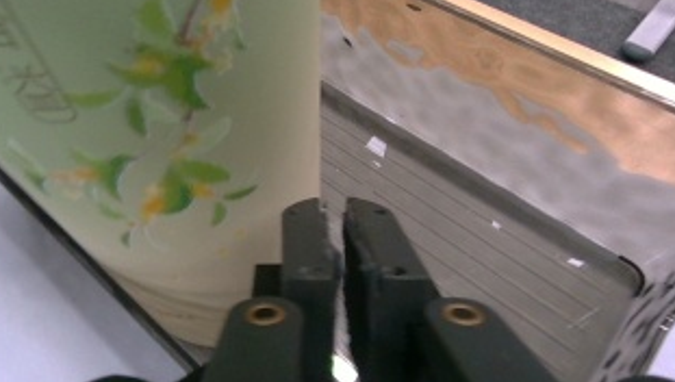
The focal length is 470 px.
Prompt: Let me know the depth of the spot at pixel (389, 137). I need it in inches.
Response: 9.5 inches.

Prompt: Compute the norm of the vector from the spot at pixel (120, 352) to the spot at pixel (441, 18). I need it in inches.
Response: 7.2 inches

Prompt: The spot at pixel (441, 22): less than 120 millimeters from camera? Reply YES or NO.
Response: NO

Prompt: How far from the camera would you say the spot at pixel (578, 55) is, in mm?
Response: Approximately 167 millimeters.

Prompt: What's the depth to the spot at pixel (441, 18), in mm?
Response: It's 185 millimeters away.

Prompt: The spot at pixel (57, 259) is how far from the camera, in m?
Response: About 0.201 meters from the camera.

